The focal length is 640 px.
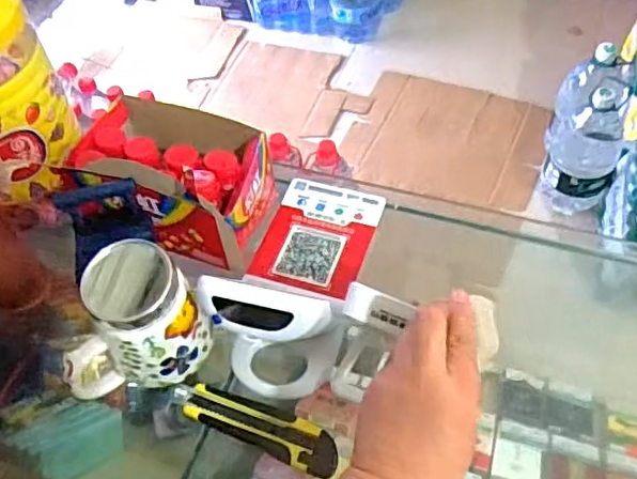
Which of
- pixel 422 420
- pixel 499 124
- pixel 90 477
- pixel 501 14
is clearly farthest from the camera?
pixel 501 14

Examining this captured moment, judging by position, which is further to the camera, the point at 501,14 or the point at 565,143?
the point at 501,14

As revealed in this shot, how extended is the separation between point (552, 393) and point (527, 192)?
1.154 metres

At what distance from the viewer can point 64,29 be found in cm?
222.8

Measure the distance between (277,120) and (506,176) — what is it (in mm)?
701

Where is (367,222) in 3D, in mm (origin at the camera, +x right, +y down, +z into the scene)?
(52, -18, 679)

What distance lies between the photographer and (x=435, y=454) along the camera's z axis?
0.390m

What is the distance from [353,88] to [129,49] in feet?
2.386

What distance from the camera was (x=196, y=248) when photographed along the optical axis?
64.3cm

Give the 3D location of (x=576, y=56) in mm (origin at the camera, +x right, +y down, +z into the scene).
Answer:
(780, -554, 1923)

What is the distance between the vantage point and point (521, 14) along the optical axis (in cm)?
207.3

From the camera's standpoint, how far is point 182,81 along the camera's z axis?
1991 millimetres

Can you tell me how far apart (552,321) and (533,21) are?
101.5 cm

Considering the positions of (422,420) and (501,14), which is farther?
(501,14)

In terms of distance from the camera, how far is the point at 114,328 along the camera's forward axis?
51.4 centimetres

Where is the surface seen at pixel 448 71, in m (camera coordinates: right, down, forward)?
(0.415, -0.538, 2.032)

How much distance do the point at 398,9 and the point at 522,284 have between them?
1011 mm

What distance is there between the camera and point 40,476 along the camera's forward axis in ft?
2.061

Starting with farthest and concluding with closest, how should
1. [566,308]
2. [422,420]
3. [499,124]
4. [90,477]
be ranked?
[499,124] → [566,308] → [90,477] → [422,420]

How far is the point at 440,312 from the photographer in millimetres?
406

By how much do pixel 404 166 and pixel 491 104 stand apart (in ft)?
1.064

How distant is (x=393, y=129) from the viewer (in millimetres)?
1865

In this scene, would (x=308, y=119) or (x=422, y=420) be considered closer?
(x=422, y=420)
